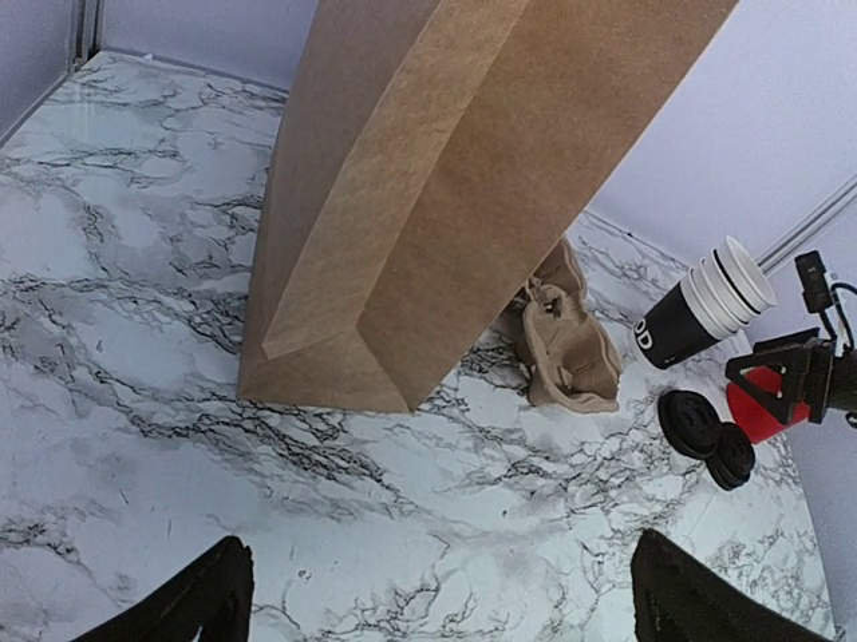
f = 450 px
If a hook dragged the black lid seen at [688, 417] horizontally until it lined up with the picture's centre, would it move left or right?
left
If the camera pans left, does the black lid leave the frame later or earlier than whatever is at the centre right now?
earlier
